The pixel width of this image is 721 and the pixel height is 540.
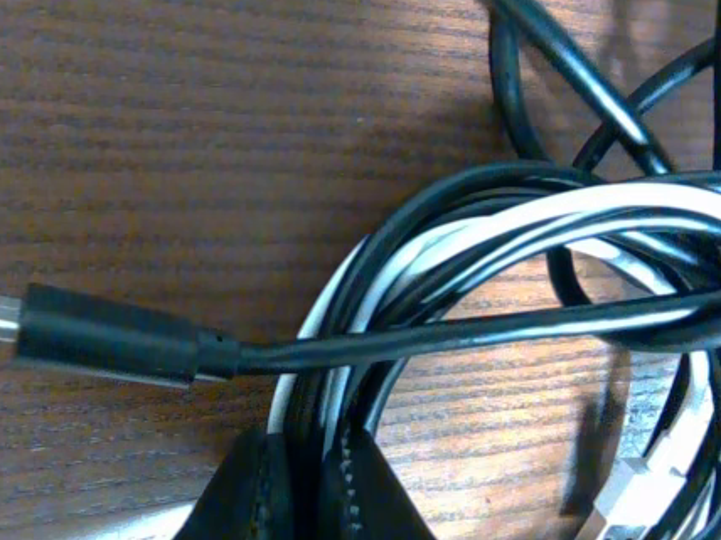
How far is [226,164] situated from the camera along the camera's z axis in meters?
0.086

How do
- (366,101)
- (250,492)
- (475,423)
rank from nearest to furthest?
(250,492), (366,101), (475,423)

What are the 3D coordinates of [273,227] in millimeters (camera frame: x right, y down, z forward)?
(-15, -7, 91)

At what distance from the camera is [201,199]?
8.5 centimetres

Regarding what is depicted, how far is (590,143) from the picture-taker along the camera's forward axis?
0.366ft

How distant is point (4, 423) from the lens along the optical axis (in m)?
0.077

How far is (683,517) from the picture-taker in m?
0.108

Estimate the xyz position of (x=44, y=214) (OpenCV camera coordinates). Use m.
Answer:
(-0.046, -0.008, 0.075)

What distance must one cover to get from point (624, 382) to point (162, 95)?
12.0 cm

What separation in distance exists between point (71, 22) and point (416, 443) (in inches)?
3.76

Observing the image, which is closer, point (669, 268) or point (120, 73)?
point (120, 73)

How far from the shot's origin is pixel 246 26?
0.276 ft

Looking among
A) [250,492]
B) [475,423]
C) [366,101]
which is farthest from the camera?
[475,423]

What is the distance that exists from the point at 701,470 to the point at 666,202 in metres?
0.055

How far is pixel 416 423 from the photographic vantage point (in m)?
0.111

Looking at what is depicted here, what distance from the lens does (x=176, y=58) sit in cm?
8.0

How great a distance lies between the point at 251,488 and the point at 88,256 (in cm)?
4.2

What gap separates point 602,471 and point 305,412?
3.57 inches

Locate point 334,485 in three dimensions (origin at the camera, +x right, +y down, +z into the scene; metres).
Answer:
(-0.004, 0.030, 0.076)

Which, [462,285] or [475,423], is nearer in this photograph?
[462,285]

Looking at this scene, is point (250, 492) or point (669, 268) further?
point (669, 268)

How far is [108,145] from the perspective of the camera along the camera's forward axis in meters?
0.078
